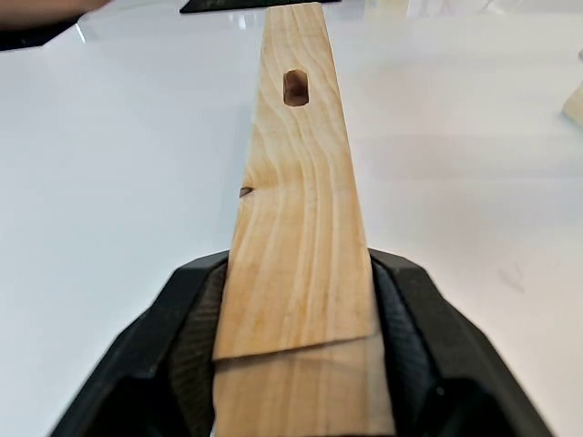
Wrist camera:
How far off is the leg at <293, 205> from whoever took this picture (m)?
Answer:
About 0.091 m
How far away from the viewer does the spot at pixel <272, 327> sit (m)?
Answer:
About 0.068 m
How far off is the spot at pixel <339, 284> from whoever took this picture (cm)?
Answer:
About 7.4 cm
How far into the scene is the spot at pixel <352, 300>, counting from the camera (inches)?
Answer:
About 2.8 in
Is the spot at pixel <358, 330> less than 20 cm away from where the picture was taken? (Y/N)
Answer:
Y
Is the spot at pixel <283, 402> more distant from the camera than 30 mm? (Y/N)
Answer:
Y
